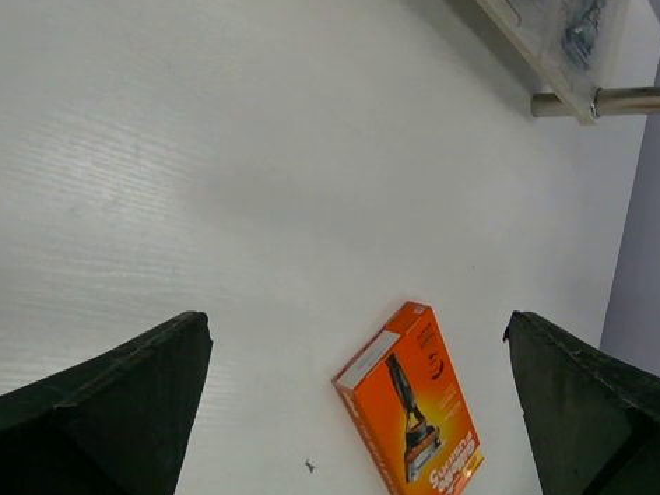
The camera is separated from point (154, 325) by 0.306 m.
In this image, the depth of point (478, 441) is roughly 0.506 m.
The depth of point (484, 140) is 0.500 m.
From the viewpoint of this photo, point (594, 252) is 0.708 m away.
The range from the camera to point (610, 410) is 0.083 m.
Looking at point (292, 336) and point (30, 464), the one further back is point (292, 336).
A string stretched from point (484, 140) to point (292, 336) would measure 0.264 m.
